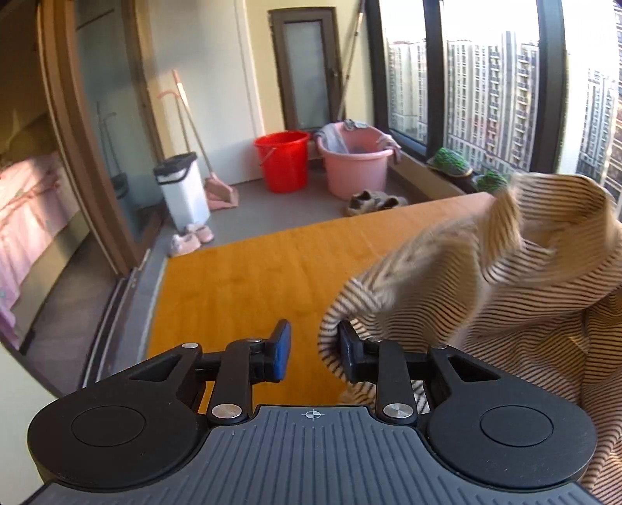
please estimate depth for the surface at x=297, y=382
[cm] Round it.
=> 20 cm.
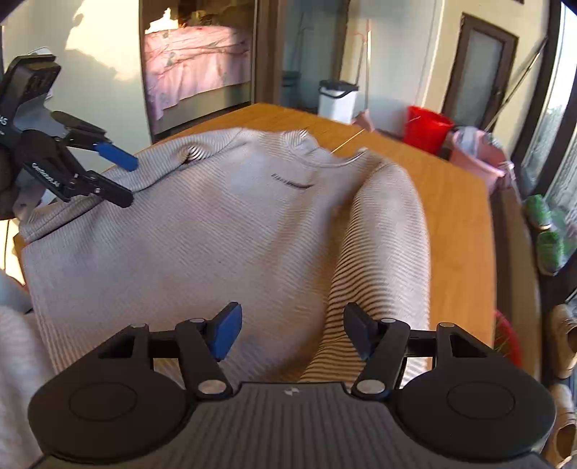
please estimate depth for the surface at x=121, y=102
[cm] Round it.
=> 63 cm.
